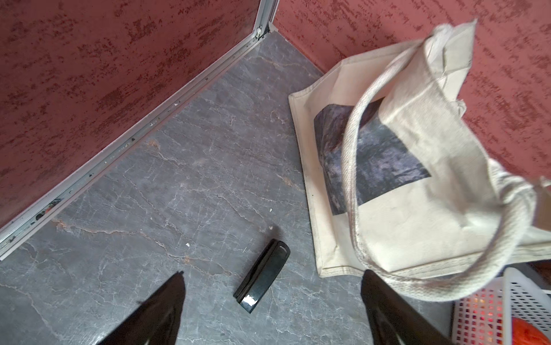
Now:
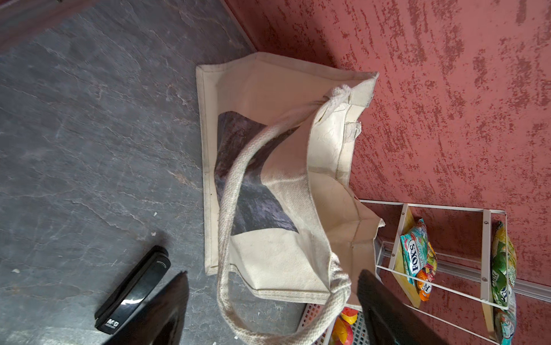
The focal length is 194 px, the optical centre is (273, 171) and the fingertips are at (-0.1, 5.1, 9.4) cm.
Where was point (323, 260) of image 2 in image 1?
[478, 172]
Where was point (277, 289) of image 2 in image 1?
[415, 266]
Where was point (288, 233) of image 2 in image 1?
[416, 187]
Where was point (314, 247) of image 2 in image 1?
[460, 169]
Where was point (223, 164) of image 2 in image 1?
[330, 142]
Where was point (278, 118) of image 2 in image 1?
[386, 67]
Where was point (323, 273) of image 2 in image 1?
[483, 189]
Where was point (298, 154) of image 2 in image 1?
[419, 69]
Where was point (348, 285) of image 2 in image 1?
[527, 187]
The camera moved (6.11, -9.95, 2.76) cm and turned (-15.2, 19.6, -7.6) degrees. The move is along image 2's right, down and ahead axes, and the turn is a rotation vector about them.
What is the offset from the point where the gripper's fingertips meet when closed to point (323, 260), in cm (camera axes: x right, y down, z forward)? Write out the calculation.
Match in image 1: (478, 172)
Lens distortion: small
Corrected for the turn = (478, 172) rotated by (15.2, -19.6, 7.6) degrees = (375, 143)
Shift in y = 143 - 260 = -117 px
Pixels from centre = 143 - 171 = -28 px
Depth = (focal length * move down - pixels from centre * move ahead) / shift = (194 * (-9.95) - (-28) * 2.76) / (-117) = (-1930.3 - (-77.28)) / (-117) = -1853.02 / (-117) = 15.8 cm
Right of the camera ~ 4.1 cm
Down from the camera ~ 6.8 cm
Offset = (right, down, depth) - fingertips = (4.1, 6.8, 15.8) - (-0.1, 5.1, 9.4) = (4.2, 1.7, 6.4) cm
Between the fingers? no
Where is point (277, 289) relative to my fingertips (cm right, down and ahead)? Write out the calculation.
Match in image 1: (415, 266)
Lens distortion: small
Corrected for the turn = (415, 266) rotated by (15.2, -19.6, 7.6) degrees = (316, 209)
Shift in y = 209 - 289 = -80 px
Pixels from centre = 209 - 171 = 38 px
Depth = (focal length * move down - pixels from centre * move ahead) / shift = (194 * (-9.95) - 38 * 2.76) / (-80) = (-1930.3 - 104.88) / (-80) = -2035.18 / (-80) = 25.4 cm
Right of the camera ~ 0.6 cm
Down from the camera ~ 14.4 cm
Offset = (right, down, depth) - fingertips = (0.6, 14.4, 25.4) - (-0.1, 5.1, 9.4) = (0.7, 9.3, 16.0) cm
Between the fingers? no
